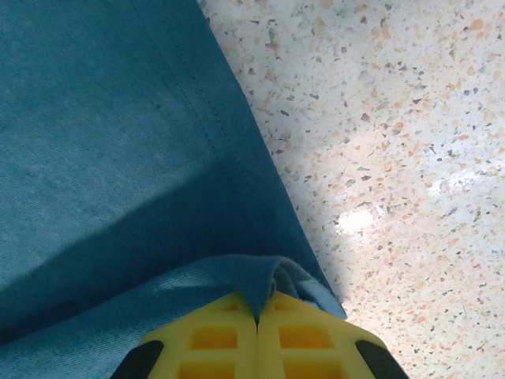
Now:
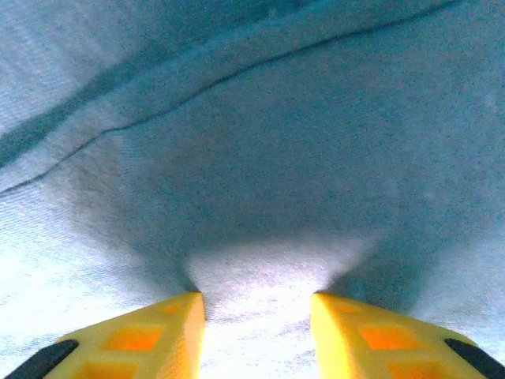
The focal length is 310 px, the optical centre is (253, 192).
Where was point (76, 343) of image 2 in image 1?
on the gripper
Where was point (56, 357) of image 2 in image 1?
on the gripper
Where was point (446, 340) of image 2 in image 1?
on the gripper
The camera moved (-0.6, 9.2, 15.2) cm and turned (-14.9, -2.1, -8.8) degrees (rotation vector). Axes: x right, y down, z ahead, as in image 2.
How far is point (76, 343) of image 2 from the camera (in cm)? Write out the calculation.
In image 1: it moves with the camera, so can't triangulate
Depth by eye ≈ 6.2 cm
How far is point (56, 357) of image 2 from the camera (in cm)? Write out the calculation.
In image 1: it moves with the camera, so can't triangulate
Depth by eye ≈ 5.8 cm
